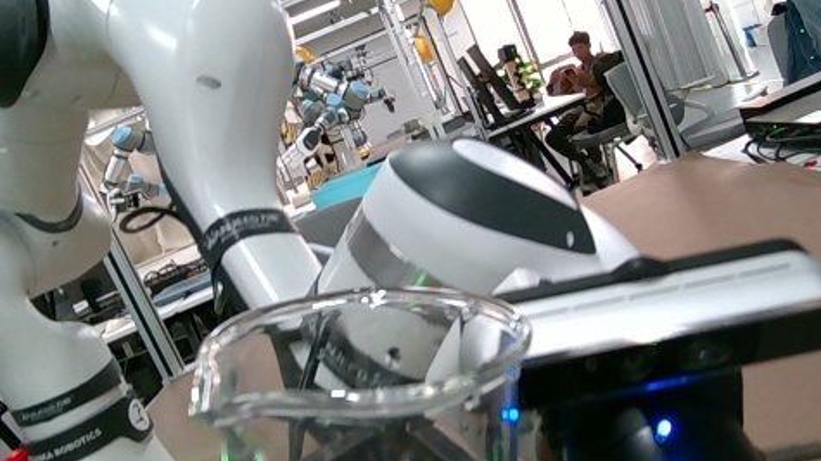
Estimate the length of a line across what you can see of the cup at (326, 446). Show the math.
Real size ≈ 4.6 cm
Endpoints: (223, 446), (517, 446)
Size in pixels = 517 − 223 = 294 px
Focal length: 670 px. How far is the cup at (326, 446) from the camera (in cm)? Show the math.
Depth = focal length × real size / size in pixels = 670 × 4.6 / 294 = 10.5 cm
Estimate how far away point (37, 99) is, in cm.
53.5
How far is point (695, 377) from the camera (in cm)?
23.7
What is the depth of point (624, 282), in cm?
25.4
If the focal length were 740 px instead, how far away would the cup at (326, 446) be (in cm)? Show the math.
Depth = focal length × real size / size in pixels = 740 × 4.6 / 294 = 11.6 cm
